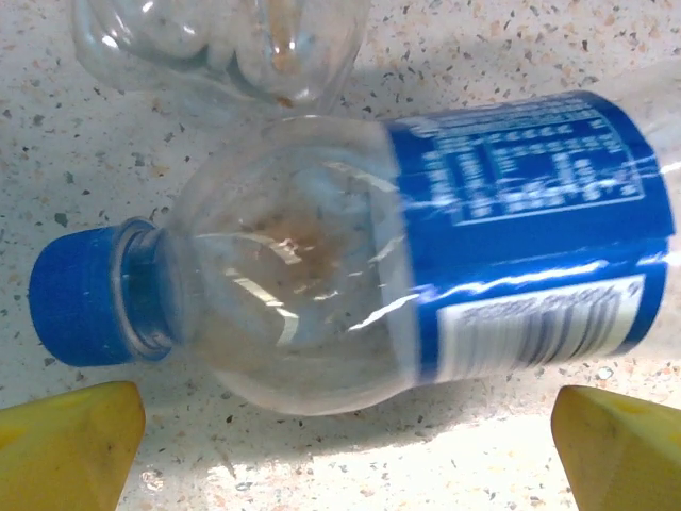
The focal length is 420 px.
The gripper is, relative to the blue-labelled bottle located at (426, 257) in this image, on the left.
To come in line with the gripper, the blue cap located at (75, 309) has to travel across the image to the right.
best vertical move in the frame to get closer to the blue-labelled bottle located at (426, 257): up
